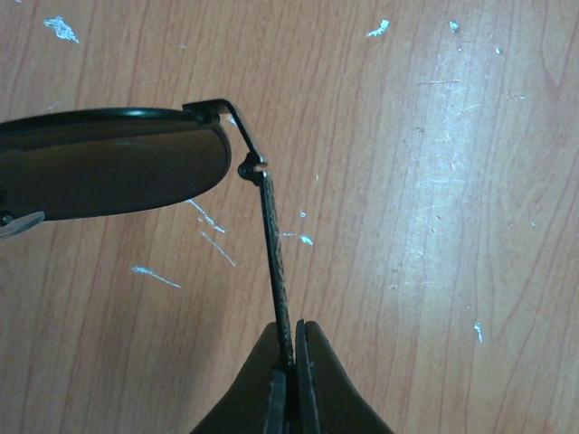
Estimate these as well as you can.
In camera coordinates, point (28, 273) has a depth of 13.1 cm.
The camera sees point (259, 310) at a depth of 13.9 cm.
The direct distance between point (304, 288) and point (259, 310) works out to 2.0 cm.
